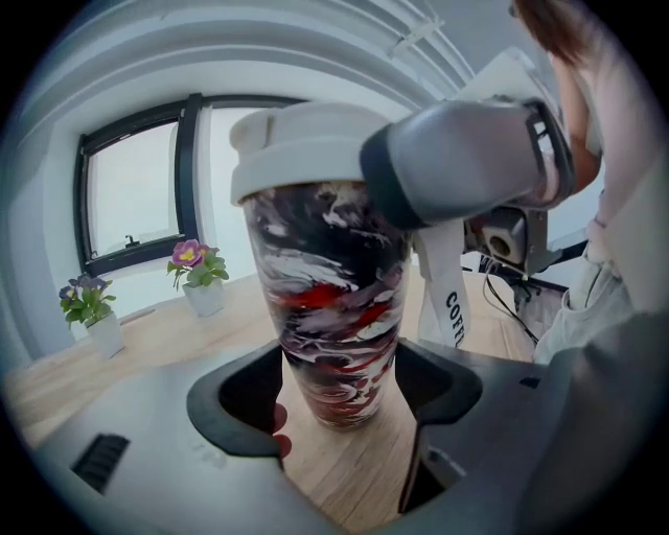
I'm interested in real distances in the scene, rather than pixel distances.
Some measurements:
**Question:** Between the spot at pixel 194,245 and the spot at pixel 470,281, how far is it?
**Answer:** 25.1 inches.

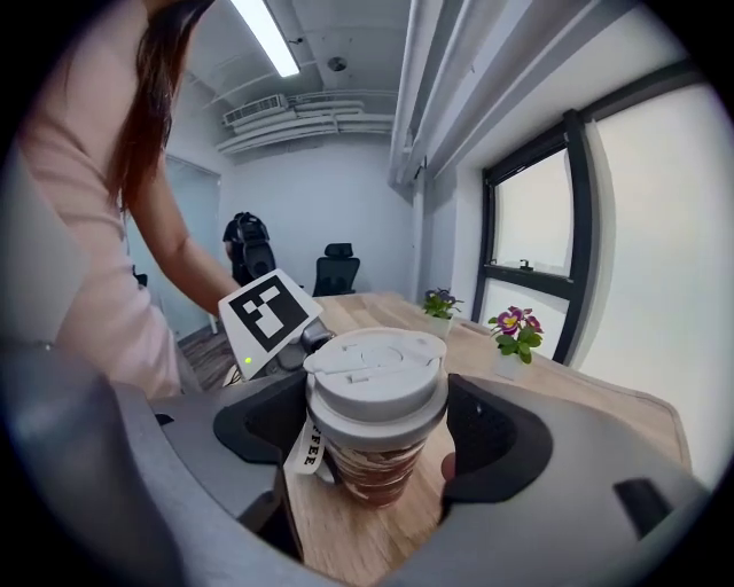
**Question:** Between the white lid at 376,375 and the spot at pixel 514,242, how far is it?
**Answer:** 57.5 inches.

